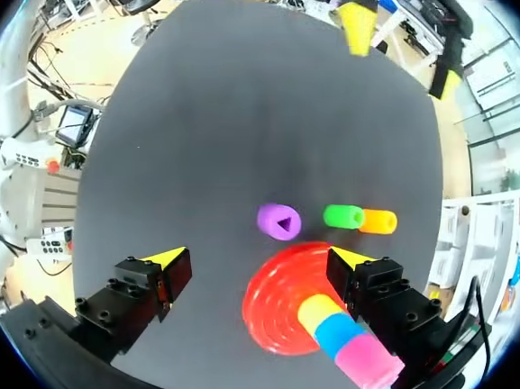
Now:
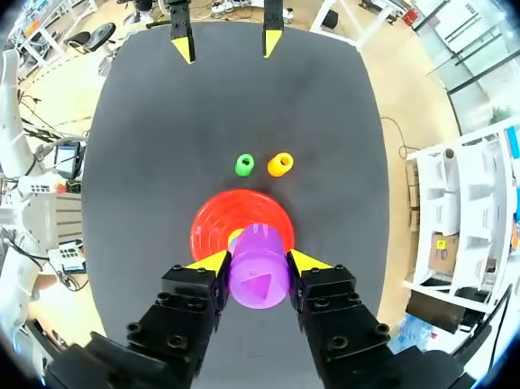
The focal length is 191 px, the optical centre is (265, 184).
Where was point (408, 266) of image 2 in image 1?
hidden
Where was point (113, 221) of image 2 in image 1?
[119, 243]
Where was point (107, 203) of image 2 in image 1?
[113, 215]
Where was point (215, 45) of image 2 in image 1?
[309, 39]
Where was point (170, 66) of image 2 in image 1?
[249, 42]
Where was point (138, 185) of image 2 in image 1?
[170, 204]
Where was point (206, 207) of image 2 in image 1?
[284, 265]
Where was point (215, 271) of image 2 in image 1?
on the gripper
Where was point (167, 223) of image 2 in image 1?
[210, 271]
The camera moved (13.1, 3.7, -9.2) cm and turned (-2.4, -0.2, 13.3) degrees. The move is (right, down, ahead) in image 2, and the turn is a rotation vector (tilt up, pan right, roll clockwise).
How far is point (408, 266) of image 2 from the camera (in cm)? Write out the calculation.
In image 1: hidden, so can't triangulate
Depth ≈ 120.3 cm
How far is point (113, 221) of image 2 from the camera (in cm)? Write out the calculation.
In image 1: (119, 243)
Lens distortion: too large to triangulate
Depth ≈ 27.5 cm
